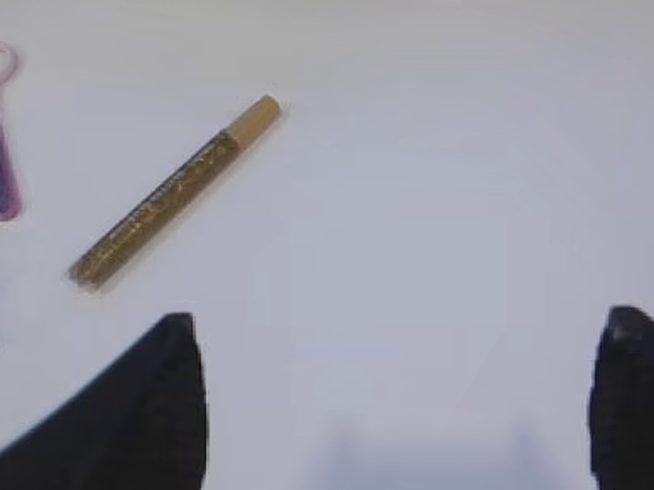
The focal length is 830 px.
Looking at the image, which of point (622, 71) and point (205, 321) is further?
point (622, 71)

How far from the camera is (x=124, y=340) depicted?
371 millimetres

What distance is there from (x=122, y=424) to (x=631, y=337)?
0.202 ft

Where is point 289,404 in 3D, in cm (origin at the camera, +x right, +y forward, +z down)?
(-1.5, 35.0, 6.5)

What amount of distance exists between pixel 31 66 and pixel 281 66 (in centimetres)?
13.5

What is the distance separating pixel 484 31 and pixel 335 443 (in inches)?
9.67

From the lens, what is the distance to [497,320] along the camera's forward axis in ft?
1.190

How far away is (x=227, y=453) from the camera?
1.121 feet

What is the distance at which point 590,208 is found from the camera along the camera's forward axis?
0.389 metres

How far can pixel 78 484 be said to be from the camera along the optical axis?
82 mm

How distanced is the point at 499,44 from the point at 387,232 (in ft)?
0.457

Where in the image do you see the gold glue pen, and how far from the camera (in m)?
(174,193), 0.397 m

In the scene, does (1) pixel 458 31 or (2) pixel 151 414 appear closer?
(2) pixel 151 414

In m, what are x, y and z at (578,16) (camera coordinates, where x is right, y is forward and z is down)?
(0.145, 0.458, -0.131)

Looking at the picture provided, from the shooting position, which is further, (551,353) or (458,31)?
(458,31)

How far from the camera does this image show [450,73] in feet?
1.447

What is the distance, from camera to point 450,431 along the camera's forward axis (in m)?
0.339

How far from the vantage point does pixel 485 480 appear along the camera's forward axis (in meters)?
0.329
